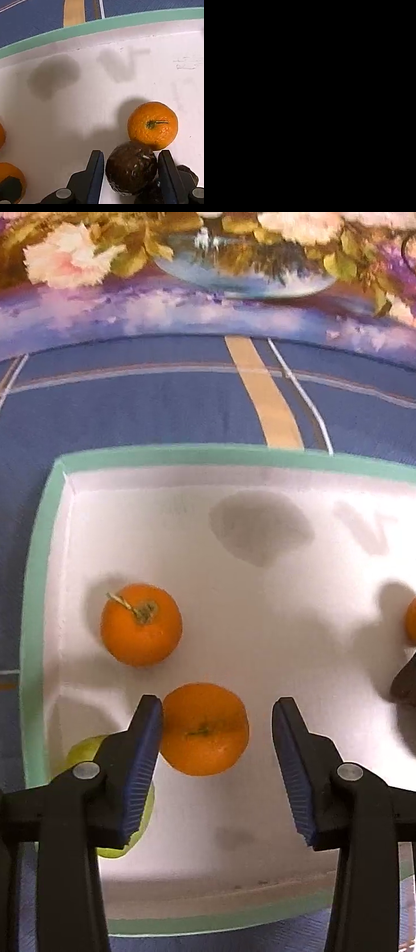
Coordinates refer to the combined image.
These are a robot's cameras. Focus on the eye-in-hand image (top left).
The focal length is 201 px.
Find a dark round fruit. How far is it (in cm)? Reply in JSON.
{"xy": [131, 168], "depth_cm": 10.4}
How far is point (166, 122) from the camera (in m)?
0.13
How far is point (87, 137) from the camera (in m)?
0.16
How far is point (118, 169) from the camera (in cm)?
10.5
